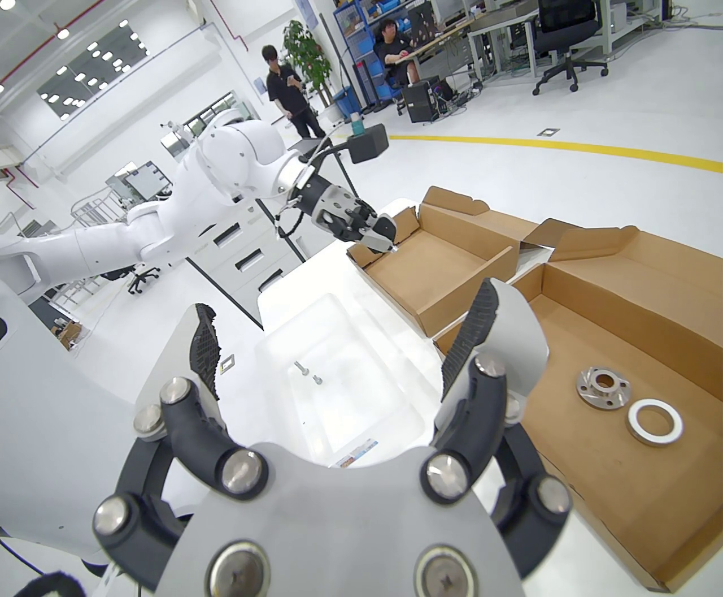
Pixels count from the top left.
> What distance separates the spot at pixel x=378, y=57 from the camera? A rough figure will do. Don't use digits.
three hundred eighty-two centimetres
> how far is the spot at pixel x=469, y=151 from the spot at pixel x=133, y=31 in real life
A rough figure will do. Don't use digits.
five hundred sixty-eight centimetres
> How far does the spot at pixel x=342, y=65 lie from the point of view of this shot? A rough figure will do. Don't use digits.
four hundred twenty centimetres
> Would the spot at pixel x=95, y=112 be farther from the viewpoint than the spot at pixel x=469, y=151? Write 1 for yes and 0 for no.
1
> distance camera the spot at pixel x=450, y=247
A rough figure will do. Don't use digits.
sixty-three centimetres
> Relative to the camera, is the spot at pixel x=133, y=31 nearer than the spot at pixel x=481, y=490? Write 1 for yes and 0 for no.
0
> I want to know how far the spot at pixel x=342, y=65 is from the spot at pixel x=95, y=112. A rough figure will do. Don't use digits.
four hundred twenty-five centimetres
> Using depth, how far is the spot at pixel x=450, y=247 from the spot at pixel x=481, y=490? A rough figure will do. Don't use digits.
forty-eight centimetres
